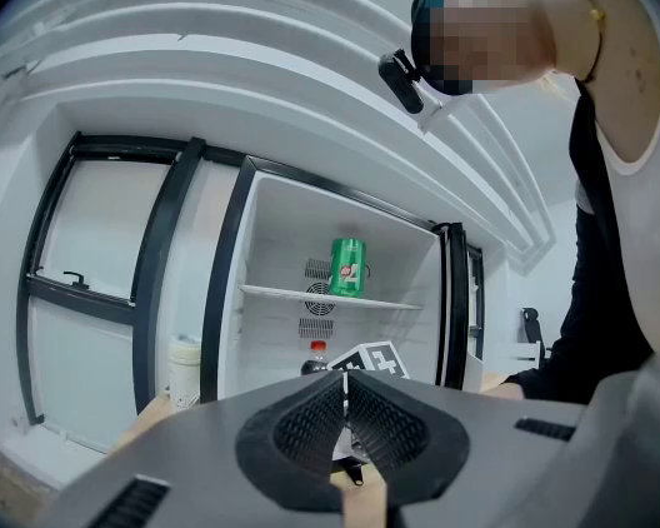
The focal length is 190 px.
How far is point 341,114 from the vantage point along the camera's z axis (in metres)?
0.869

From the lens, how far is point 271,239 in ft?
1.428

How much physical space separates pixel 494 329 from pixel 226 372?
7.164 ft

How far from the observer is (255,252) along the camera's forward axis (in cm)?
41.8

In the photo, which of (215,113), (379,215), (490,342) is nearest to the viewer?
(379,215)

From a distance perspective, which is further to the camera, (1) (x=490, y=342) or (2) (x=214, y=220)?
(1) (x=490, y=342)

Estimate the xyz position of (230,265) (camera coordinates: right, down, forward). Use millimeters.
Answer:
(-118, 2, 211)

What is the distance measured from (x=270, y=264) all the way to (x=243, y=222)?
21.0 centimetres

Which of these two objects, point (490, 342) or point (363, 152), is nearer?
point (363, 152)

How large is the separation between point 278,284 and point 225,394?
0.870ft

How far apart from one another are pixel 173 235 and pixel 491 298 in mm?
2527

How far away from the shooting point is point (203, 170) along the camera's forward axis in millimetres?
867

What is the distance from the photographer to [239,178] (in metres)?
0.232

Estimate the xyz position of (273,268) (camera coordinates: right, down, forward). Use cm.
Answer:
(-13.2, 1.0, 42.8)

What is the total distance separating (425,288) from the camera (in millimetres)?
377

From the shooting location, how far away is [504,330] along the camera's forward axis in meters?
1.325

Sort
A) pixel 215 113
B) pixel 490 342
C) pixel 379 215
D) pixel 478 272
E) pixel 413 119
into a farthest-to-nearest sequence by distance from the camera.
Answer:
1. pixel 478 272
2. pixel 490 342
3. pixel 413 119
4. pixel 215 113
5. pixel 379 215

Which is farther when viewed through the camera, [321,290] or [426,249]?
[321,290]

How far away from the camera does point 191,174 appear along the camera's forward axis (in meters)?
0.799

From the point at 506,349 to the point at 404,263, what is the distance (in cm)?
194.2

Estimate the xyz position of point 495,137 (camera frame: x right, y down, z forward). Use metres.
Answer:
(0.918, -0.733, 0.728)

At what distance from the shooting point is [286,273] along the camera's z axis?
44.0 centimetres

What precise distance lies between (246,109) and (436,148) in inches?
41.83
